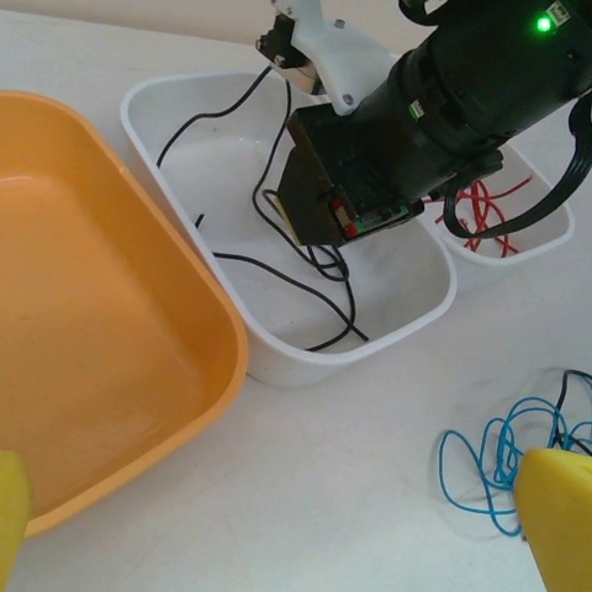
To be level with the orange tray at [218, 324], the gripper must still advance 15.8 centimetres.
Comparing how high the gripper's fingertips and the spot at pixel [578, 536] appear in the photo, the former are higher.
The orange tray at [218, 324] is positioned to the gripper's left.
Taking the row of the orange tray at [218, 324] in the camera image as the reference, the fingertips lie below it.
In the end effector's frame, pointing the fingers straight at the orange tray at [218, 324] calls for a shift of 2.7 centimetres to the left and 5.5 centimetres down.
